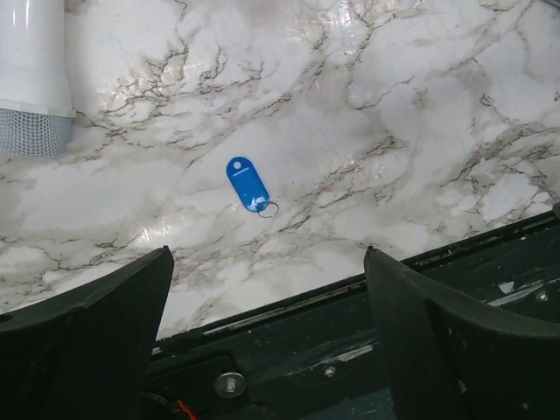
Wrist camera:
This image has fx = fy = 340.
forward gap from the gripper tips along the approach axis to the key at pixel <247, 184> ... 11.8 centimetres.
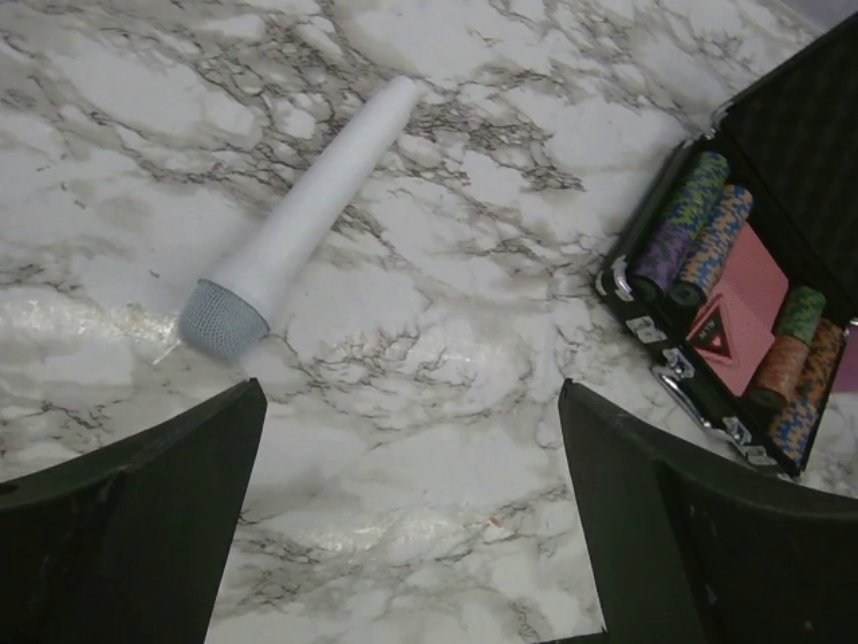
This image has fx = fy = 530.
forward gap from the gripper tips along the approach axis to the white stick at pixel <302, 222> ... 17.6 centimetres.
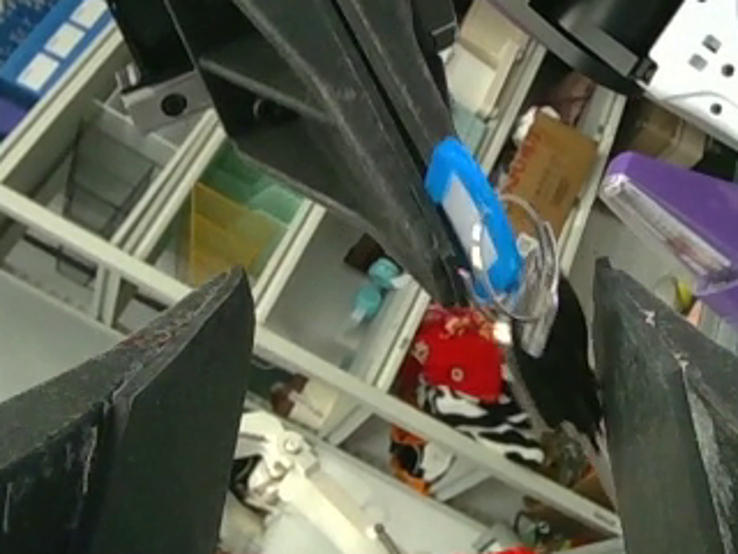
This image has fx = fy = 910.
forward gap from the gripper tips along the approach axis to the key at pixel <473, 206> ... 0.7 centimetres.
